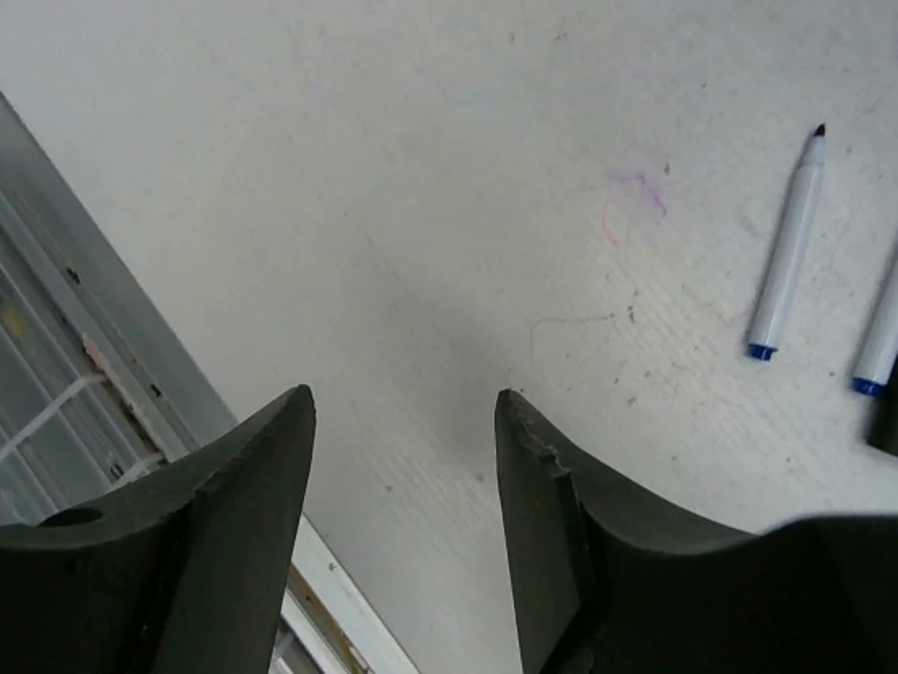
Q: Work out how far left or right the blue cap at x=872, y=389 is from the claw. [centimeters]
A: 16.4cm right.
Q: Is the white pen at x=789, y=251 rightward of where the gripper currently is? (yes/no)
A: yes
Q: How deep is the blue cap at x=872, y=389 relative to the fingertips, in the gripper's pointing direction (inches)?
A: Roughly 1.8in ahead of the tips.
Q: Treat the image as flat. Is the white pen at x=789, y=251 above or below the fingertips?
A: In the image, the white pen at x=789, y=251 is above the fingertips.
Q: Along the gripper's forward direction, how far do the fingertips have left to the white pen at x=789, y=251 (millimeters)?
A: Estimated 90mm.
